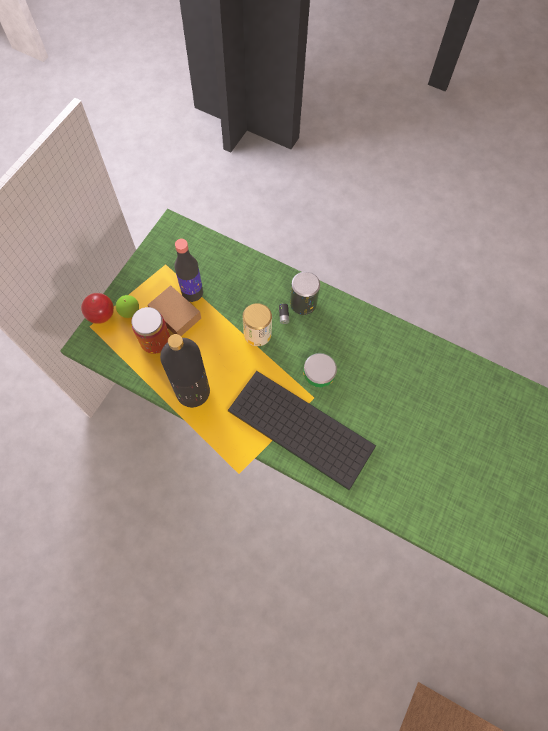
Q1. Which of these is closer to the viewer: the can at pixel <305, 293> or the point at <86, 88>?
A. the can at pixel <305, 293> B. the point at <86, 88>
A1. A. the can at pixel <305, 293>

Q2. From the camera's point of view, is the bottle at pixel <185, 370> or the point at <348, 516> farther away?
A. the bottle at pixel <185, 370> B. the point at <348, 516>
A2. B. the point at <348, 516>

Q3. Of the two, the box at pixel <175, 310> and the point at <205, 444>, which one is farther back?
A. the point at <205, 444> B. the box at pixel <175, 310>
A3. A. the point at <205, 444>

